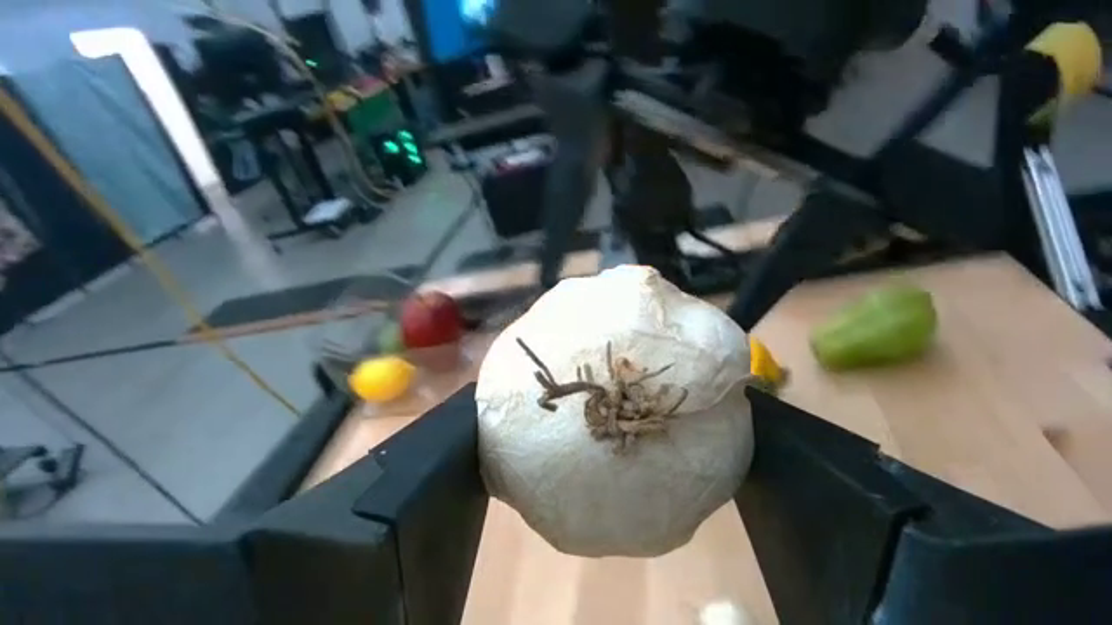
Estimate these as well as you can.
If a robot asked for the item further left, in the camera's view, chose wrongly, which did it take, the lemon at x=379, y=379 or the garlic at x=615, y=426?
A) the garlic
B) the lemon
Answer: A)
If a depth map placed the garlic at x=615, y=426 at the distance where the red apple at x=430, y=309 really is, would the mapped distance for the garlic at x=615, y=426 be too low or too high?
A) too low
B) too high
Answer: B)
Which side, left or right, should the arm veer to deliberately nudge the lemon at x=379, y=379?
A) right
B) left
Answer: B)
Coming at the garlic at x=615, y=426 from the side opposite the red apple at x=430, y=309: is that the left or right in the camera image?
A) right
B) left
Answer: A)
